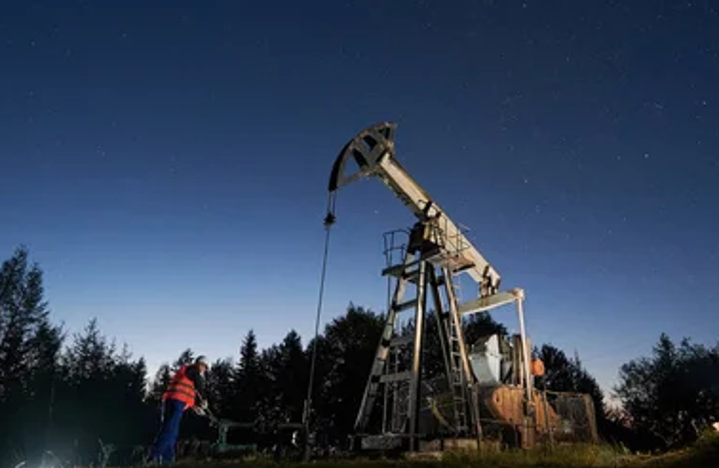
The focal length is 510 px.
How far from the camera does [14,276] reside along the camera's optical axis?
46998mm

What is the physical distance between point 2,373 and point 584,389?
58109 millimetres

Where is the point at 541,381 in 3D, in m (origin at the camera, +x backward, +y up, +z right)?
(-53.35, -15.87, 19.79)

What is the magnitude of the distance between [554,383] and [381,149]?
49.2 meters

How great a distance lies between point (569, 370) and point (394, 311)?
49.6 m

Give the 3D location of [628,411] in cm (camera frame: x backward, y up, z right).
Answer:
(-6613, -2419, 3681)

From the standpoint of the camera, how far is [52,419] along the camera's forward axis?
154ft

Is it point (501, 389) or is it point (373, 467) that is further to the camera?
point (501, 389)

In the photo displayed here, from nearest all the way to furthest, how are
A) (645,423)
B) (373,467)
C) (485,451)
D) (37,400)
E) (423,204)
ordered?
1. (373,467)
2. (485,451)
3. (423,204)
4. (37,400)
5. (645,423)

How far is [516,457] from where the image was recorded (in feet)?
39.7

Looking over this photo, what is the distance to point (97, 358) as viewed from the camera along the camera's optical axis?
72.1 metres

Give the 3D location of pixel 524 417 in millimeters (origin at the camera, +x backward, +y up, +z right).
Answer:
(-15990, -5880, 5347)

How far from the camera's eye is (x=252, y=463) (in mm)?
9386

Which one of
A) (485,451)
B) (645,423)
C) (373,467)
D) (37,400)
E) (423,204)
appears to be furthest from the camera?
(645,423)

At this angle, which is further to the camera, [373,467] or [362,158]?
[362,158]

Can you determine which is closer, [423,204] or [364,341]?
[423,204]

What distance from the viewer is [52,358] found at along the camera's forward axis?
53153mm

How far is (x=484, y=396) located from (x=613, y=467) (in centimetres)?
466

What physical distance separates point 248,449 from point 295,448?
1300 millimetres

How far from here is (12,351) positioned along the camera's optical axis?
4576cm

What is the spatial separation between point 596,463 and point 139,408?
55133mm

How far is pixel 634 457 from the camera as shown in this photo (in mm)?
13301

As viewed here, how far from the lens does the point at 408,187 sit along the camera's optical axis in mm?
15180
